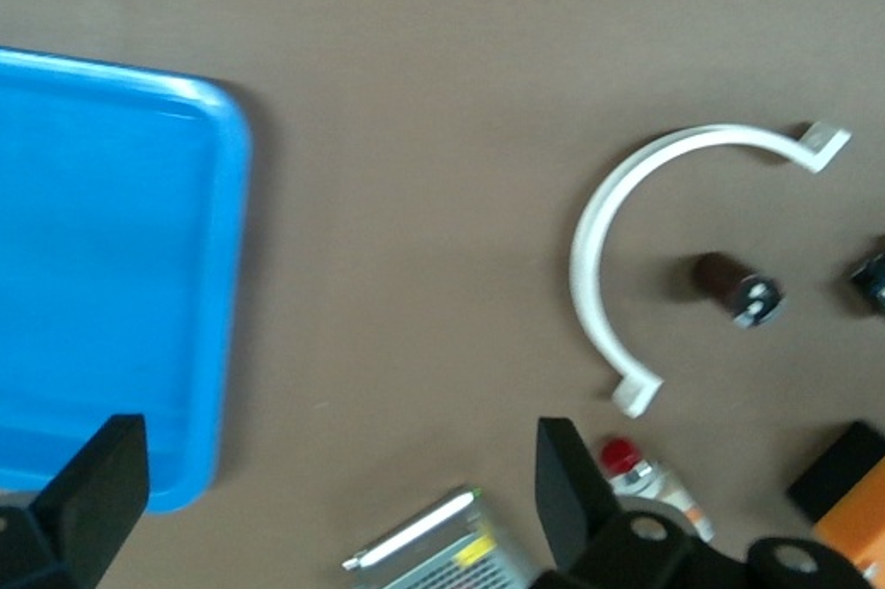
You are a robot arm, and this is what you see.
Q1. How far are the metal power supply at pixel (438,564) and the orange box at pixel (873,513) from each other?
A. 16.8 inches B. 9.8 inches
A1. B

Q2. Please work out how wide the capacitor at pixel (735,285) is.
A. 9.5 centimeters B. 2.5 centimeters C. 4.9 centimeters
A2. B

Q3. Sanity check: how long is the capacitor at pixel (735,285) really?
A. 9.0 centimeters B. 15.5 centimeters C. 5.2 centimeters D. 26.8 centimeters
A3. C

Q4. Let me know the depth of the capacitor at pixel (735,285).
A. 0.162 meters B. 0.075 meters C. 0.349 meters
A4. C

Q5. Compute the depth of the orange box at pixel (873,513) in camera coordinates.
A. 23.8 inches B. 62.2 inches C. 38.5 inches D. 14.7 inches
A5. D

